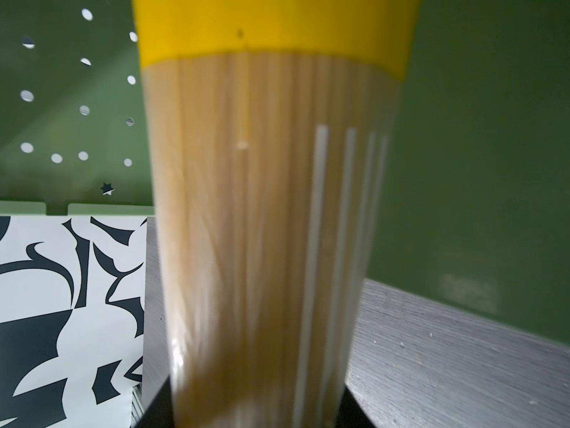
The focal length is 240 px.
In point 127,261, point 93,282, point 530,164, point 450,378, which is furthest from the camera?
point 127,261

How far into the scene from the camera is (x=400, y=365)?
207mm

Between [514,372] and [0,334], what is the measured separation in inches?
32.32

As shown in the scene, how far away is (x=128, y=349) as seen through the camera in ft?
2.12

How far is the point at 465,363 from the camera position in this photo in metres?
0.18

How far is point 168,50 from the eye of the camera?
0.05m

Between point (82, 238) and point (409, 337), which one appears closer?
point (409, 337)

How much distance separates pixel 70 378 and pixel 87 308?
0.553ft

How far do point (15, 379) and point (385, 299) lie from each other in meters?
0.79

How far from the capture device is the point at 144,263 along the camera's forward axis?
0.66m

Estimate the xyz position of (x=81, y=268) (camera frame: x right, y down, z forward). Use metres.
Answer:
(-0.518, 0.130, 0.545)

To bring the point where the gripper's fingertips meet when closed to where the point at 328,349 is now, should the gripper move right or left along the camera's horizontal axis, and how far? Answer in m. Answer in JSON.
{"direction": "right", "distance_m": 0.024}

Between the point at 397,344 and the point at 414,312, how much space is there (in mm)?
30

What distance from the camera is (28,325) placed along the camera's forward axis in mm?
473

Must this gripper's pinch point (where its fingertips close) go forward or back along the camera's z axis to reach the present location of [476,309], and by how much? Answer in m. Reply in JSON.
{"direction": "forward", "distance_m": 0.085}

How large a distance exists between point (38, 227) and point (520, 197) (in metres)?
0.77

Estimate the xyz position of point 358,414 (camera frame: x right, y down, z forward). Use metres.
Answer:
(0.018, 0.046, 0.062)

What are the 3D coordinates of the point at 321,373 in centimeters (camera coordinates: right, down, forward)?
(0.9, 3.7, 6.2)

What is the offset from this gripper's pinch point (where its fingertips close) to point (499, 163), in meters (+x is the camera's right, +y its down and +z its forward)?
(0.149, -0.082, 0.081)

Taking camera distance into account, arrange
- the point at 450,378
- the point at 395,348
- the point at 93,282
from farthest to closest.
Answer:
the point at 93,282
the point at 395,348
the point at 450,378

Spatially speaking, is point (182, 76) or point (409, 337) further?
point (409, 337)

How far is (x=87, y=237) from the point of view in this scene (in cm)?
55.0

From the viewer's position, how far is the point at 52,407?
0.52 metres

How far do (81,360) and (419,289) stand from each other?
2.587 feet

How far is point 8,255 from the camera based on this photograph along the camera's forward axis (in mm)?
441

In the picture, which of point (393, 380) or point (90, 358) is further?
point (90, 358)

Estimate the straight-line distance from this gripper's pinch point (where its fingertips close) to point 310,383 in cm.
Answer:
4.0
